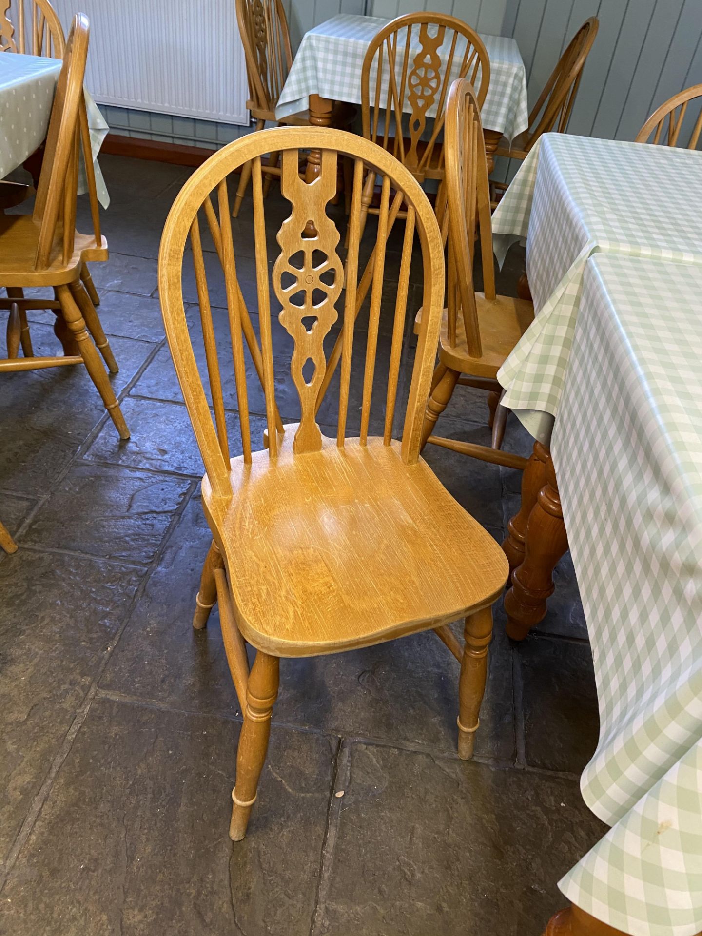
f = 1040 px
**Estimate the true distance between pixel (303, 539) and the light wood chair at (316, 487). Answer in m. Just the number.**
0.12

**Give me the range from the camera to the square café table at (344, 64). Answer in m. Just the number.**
2.94

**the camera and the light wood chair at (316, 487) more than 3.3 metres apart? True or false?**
False.

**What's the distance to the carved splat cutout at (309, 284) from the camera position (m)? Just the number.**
1.45

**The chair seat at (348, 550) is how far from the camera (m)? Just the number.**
1.41

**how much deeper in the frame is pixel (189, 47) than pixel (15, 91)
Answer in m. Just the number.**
1.88

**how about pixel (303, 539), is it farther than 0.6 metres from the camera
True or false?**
True.

